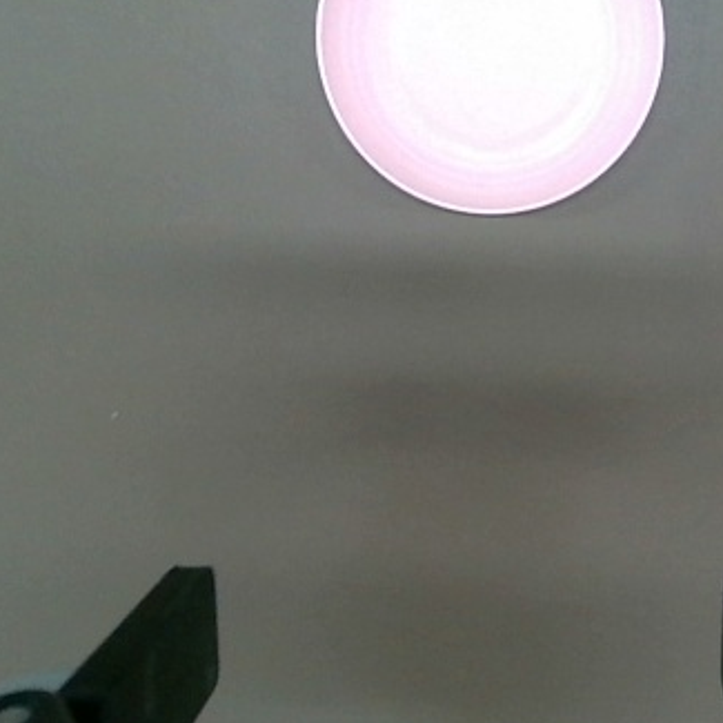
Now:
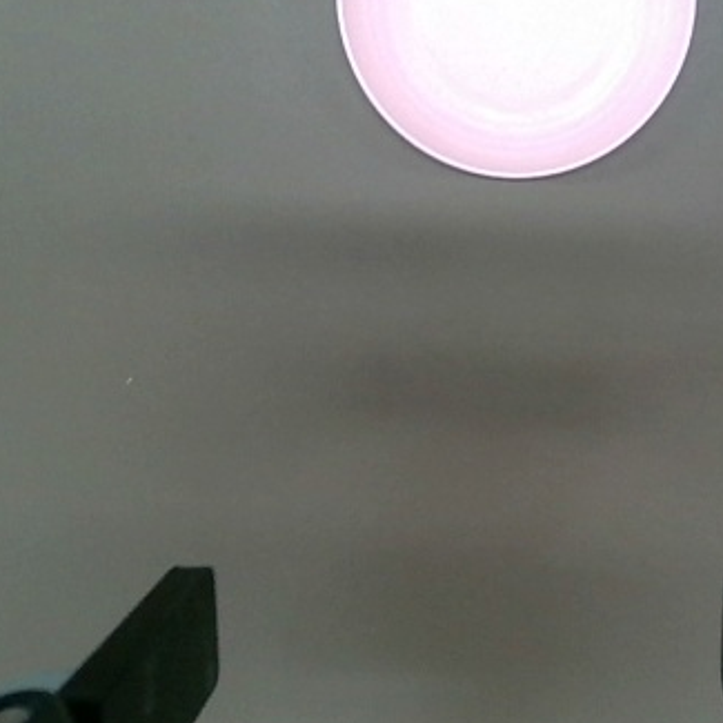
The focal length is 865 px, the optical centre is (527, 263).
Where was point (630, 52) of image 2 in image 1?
[603, 91]
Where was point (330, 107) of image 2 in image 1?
[312, 147]
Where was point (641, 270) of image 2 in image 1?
[617, 303]
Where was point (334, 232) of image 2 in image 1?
[316, 268]
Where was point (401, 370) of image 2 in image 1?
[383, 403]
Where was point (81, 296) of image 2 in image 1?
[69, 333]
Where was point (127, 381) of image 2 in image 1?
[114, 415]
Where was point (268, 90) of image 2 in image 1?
[251, 130]
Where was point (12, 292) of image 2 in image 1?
[2, 329]
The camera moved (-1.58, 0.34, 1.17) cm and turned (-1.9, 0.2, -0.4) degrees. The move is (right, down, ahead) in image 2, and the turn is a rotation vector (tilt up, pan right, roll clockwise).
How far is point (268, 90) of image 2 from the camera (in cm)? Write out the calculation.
In image 1: (251, 130)
Lens distortion: small
With the camera's turn undone = (251, 130) rotated by (1.9, -0.2, 0.4) degrees = (247, 98)
Disparity in x = 247 − 268 = -21 px
Pixels from centre = 247 − 527 = -280 px
Depth = (focal length × move right − pixels from centre × move ahead) ÷ disparity = (865 × (-1.58) − (-280) × 1.17) ÷ (-21) = (-1366.7 − (-327.6)) ÷ (-21) = -1039.1 ÷ (-21) = 49.5 cm
